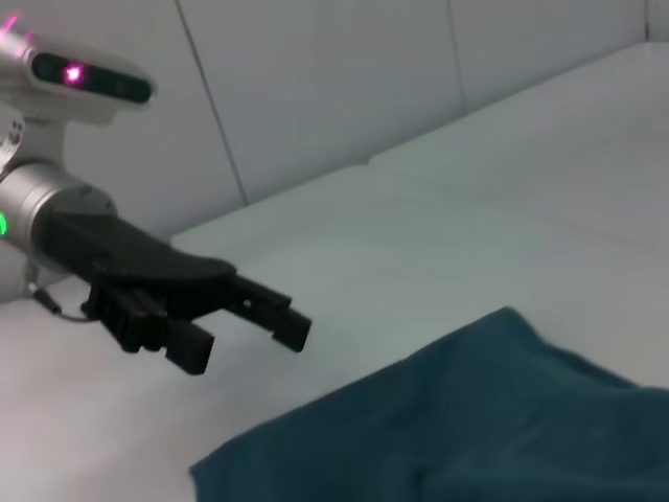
Next, the distance between the shirt located at 470,433 and point 297,392. (Unit: centimetres) Round it.
13
Does the shirt located at 470,433 sit beyond the 60 cm mark from the camera? Write 1 for yes and 0 for no.
0
How far is point 478,98 located from point 405,289, in centimetres? Round it.
56
Check if point 453,415 is closer to camera than point 224,346. Write 1 for yes and 0 for no.
1
Which of these is closer to the viewer: point 234,135 or point 478,98?
point 234,135
